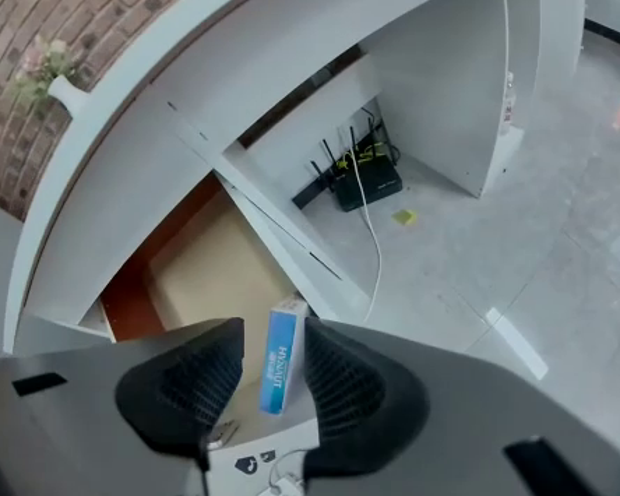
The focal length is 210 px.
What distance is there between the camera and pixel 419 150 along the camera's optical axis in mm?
805

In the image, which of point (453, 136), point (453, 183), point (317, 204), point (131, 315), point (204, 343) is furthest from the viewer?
point (317, 204)

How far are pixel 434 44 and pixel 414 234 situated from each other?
610mm

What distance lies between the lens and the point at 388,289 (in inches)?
29.83

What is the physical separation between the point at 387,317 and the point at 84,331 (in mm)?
795

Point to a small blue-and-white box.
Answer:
[282,358]

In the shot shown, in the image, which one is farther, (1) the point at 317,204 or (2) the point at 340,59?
(1) the point at 317,204

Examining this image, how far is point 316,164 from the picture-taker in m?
0.878

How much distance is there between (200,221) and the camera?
334 mm

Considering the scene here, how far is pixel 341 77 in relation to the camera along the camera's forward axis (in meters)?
0.596

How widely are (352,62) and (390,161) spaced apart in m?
0.441

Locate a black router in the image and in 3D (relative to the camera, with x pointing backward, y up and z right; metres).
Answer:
(366, 178), at (-0.897, 0.297, 0.253)

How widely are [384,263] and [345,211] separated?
28.2 cm

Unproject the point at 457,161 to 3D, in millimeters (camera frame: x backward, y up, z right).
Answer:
(-670, 287, 540)

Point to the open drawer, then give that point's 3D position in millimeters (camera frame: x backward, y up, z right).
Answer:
(198, 268), at (-333, -40, -187)

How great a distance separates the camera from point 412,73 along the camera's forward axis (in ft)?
1.667

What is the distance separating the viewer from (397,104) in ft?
2.252

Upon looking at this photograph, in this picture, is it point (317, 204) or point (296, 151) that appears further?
point (317, 204)

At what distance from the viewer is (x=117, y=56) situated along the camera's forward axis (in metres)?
0.295

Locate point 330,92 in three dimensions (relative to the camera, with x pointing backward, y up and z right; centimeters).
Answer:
(-62.1, 52.5, 8.9)
